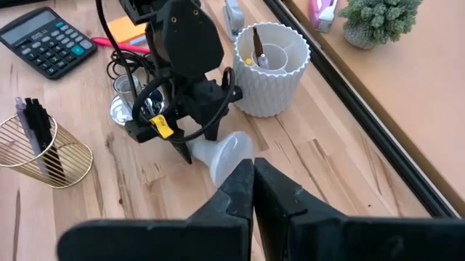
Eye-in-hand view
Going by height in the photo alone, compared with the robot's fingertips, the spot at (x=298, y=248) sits lower.
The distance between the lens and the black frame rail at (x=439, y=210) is 0.358 m.
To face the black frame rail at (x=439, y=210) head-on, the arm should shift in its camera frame down.
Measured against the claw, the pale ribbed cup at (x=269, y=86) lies right.
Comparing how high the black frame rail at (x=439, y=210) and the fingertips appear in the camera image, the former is lower.
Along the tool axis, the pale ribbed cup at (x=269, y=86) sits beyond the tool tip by 0.260 m.
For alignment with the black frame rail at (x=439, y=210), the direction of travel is right.
